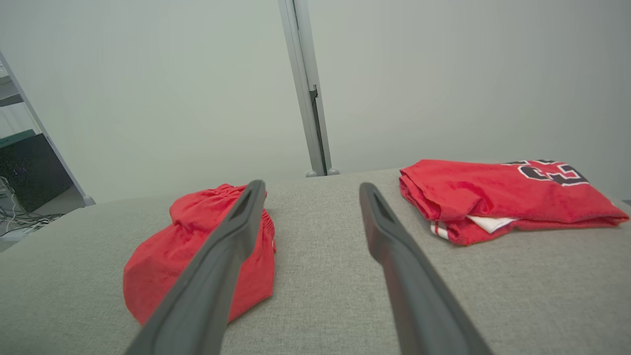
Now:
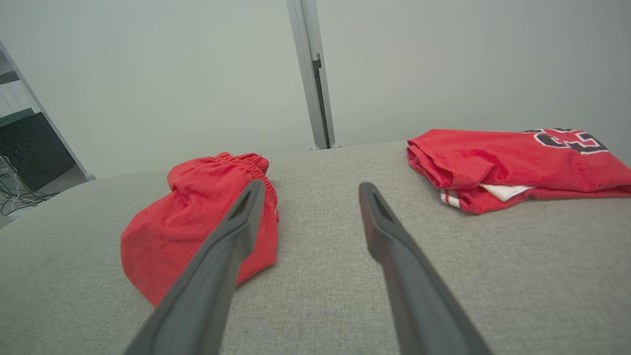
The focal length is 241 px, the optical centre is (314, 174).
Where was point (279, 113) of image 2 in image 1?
[277, 139]
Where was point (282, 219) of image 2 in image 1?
[279, 249]
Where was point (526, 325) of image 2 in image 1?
out of view
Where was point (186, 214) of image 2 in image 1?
[187, 248]
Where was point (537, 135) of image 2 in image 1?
[521, 167]
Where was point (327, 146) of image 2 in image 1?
[324, 173]
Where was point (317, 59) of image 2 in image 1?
[314, 89]
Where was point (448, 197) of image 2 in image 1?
[438, 228]
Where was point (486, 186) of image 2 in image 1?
[473, 218]
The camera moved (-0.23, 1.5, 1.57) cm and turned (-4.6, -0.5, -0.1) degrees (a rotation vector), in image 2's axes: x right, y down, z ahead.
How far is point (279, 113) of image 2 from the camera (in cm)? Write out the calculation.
Match in image 1: (277, 139)
Lens distortion: small
Without the rotation = (277, 139) rotated by (4.6, 0.5, 0.1) degrees = (279, 119)
Shift in y = 119 − 113 = 6 px, too small to triangulate
Depth by eye ≈ 71.7 cm
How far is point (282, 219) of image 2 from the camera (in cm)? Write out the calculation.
Match in image 1: (279, 249)
Lens distortion: small
Without the rotation = (279, 249) rotated by (4.6, 0.5, 0.1) degrees = (282, 228)
Shift in y = 228 − 219 = 9 px, too small to triangulate
Depth by eye ≈ 28.2 cm
